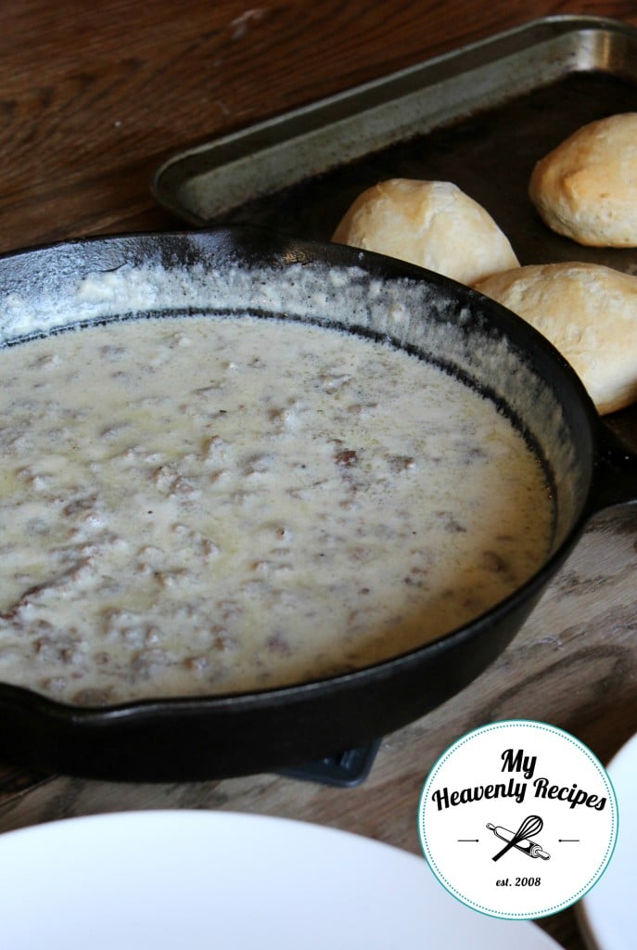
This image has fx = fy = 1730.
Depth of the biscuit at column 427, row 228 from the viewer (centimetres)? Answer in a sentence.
Looking through the camera, the biscuit at column 427, row 228 is about 70 centimetres away.
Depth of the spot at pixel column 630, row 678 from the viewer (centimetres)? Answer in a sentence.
Looking through the camera, the spot at pixel column 630, row 678 is about 52 centimetres away.
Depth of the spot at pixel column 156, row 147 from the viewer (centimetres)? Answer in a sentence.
Looking through the camera, the spot at pixel column 156, row 147 is about 85 centimetres away.
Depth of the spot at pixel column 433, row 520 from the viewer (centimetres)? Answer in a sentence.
Looking through the camera, the spot at pixel column 433, row 520 is about 53 centimetres away.
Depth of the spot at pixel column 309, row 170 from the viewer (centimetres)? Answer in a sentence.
Looking through the camera, the spot at pixel column 309, row 170 is about 80 centimetres away.
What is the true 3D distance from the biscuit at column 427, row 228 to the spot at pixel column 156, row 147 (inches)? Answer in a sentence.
The direct distance between the biscuit at column 427, row 228 and the spot at pixel column 156, row 147 works out to 8 inches.
